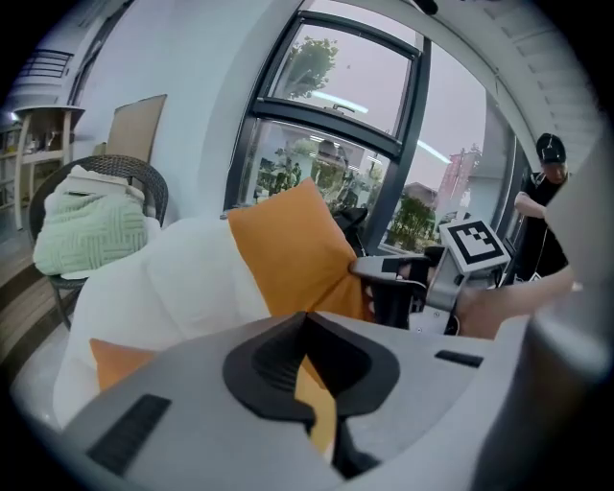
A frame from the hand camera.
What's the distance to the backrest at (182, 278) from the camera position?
Roughly 10.9 inches from the viewpoint.

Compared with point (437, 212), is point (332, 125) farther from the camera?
No

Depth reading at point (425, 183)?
It's about 31.8 inches away.

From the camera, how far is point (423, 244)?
It's 39.2 inches away.

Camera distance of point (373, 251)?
It's about 34.8 inches away.

